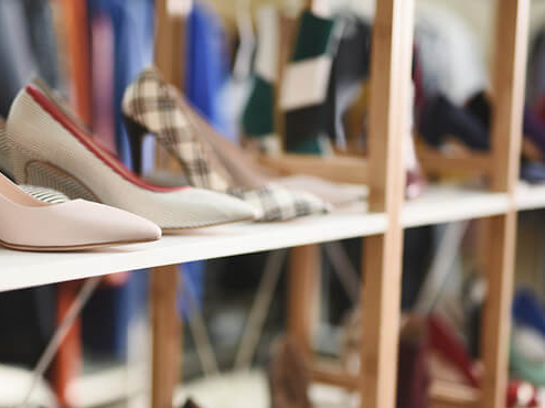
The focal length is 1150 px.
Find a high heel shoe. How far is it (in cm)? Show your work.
Pixel: (102, 170)
Endpoints: (7, 126), (252, 218)
Size in the image = √((252 − 7)² + (218 − 126)²) = 262 px
Physical size ≈ 25.8 cm
Distance = focal length × physical size ÷ size in the image = 1150 × 25.8 ÷ 262 = 113.2 cm
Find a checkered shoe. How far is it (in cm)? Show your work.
Pixel: (199, 152)
Endpoints: (126, 90), (298, 216)
Size in the image = √((298 − 126)² + (216 − 90)²) = 213 px
Physical size ≈ 22.7 cm
Distance = focal length × physical size ÷ size in the image = 1150 × 22.7 ÷ 213 = 122.6 cm
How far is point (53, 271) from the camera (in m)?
0.98
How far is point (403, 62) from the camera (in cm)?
128.9
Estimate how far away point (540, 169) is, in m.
1.68
